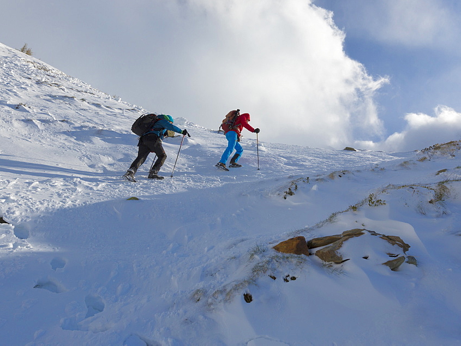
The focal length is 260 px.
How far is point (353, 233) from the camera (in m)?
3.08
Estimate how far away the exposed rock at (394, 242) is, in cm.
294.7
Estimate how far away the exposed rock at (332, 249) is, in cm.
276.0
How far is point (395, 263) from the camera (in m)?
2.59
